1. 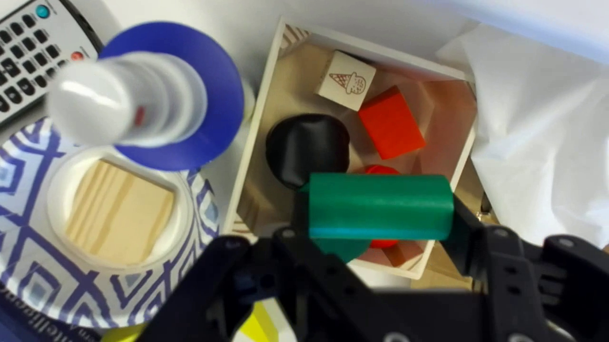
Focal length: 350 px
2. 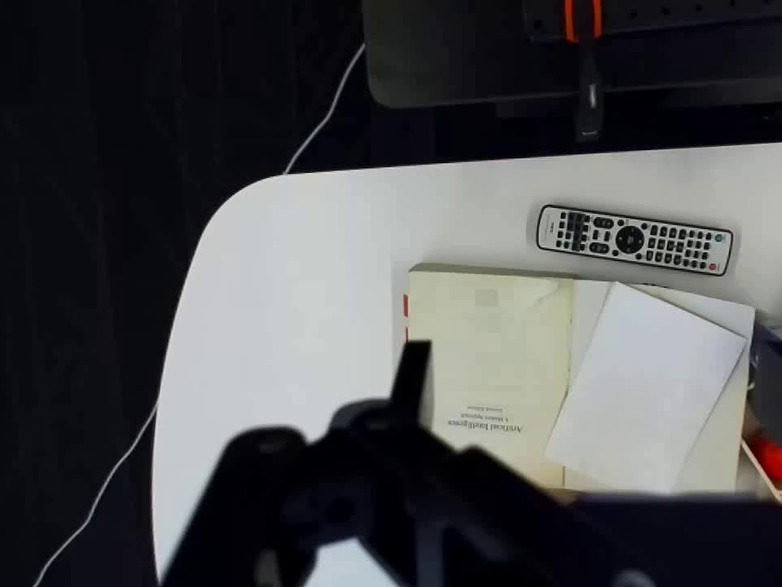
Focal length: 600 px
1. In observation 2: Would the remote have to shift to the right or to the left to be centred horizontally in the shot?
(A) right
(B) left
B
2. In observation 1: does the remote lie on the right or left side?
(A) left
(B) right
A
